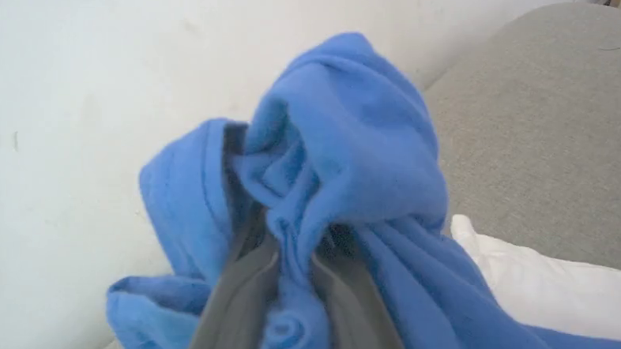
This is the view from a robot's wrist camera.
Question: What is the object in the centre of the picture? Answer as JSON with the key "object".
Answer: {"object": "blue cloth"}

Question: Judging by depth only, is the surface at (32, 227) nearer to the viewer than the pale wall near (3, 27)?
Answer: no

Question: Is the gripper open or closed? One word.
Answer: Closed

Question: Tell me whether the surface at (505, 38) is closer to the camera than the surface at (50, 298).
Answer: no

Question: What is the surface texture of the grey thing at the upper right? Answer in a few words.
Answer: woven, finely speckled fabric

